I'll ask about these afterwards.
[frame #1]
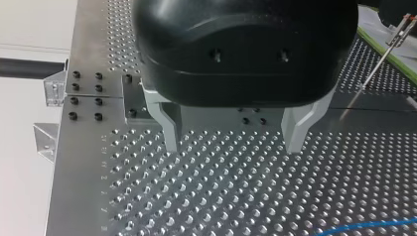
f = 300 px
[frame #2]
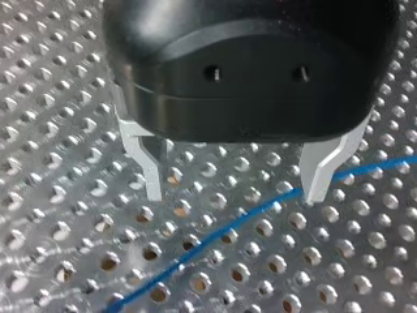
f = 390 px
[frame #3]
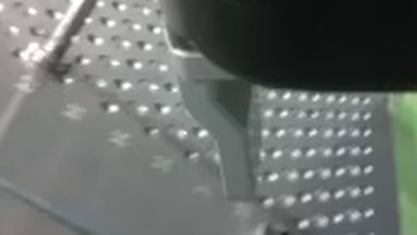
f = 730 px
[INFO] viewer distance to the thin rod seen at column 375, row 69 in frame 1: 25.1 in
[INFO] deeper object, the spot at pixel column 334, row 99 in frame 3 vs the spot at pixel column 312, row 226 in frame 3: the spot at pixel column 334, row 99 in frame 3
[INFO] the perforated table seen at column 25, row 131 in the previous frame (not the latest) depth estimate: 8.4 in
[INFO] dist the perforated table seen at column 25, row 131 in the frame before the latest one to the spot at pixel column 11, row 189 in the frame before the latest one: 1.4 in
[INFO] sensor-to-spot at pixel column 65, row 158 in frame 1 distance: 13.2 in
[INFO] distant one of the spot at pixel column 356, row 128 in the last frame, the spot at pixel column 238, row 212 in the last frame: the spot at pixel column 356, row 128 in the last frame
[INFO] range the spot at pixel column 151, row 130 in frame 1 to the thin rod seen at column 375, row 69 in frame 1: 19.8 in
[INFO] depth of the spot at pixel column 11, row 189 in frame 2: 7.7 in
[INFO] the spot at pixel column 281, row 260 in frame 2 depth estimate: 7.9 in
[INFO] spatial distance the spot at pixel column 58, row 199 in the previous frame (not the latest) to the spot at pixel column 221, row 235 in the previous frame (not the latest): 3.3 in
